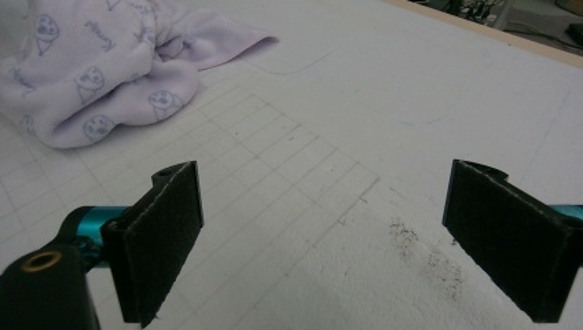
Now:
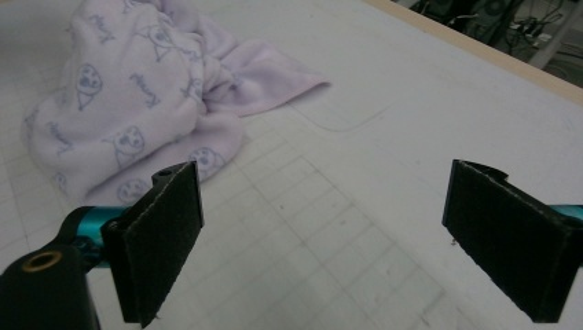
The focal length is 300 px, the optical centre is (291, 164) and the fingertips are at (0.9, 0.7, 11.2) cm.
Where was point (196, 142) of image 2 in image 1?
[154, 85]
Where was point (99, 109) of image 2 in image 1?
[59, 53]
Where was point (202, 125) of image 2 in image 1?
[158, 69]
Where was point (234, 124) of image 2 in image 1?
[188, 68]
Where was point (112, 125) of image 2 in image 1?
[72, 68]
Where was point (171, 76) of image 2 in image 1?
[123, 22]
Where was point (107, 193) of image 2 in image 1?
[74, 129]
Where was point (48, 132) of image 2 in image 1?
[12, 77]
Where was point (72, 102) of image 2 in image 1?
[32, 48]
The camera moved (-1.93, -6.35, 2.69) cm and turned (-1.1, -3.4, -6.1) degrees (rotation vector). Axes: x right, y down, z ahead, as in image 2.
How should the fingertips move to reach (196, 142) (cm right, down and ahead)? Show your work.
Match in image 1: (154, 85)
Lens distortion: small
Without the rotation = (154, 85) rotated by (1.1, 3.4, 6.1) degrees = (183, 68)
Shift in y = 68 - 142 = -74 px
Pixels from centre = 68 - 164 = -96 px
Depth = (focal length * move down - pixels from centre * move ahead) / shift = (300 * (-6.35) - (-96) * 2.69) / (-74) = (-1905 - (-258.24)) / (-74) = -1646.76 / (-74) = 22.3 cm
Right of the camera = (x - centre x) * depth / focal length = (196 - 291) * 22.3 / 300 = -7.1 cm
Down from the camera = (y - centre y) * depth / focal length = (142 - 164) * 22.3 / 300 = -1.6 cm
From the fingertips = (right, down, depth) - fingertips = (-7.1, -1.6, 22.3) - (0.9, 0.7, 11.2) = (-8.0, -2.3, 11.1) cm
Between the fingers? no
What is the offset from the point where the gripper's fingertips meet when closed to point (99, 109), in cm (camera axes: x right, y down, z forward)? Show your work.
Match in image 1: (59, 53)
Lens distortion: small
Without the rotation = (59, 53) rotated by (1.1, 3.4, 6.1) degrees = (97, 29)
Shift in y = 29 - 109 = -80 px
Pixels from centre = 29 - 164 = -135 px
Depth = (focal length * move down - pixels from centre * move ahead) / shift = (300 * (-6.35) - (-135) * 2.69) / (-80) = (-1905 - (-363.15)) / (-80) = -1541.85 / (-80) = 19.3 cm
Right of the camera = (x - centre x) * depth / focal length = (99 - 291) * 19.3 / 300 = -12.4 cm
Down from the camera = (y - centre y) * depth / focal length = (109 - 164) * 19.3 / 300 = -3.5 cm
From the fingertips = (right, down, depth) - fingertips = (-12.4, -3.5, 19.3) - (0.9, 0.7, 11.2) = (-13.3, -4.2, 8.1) cm
Between the fingers? no
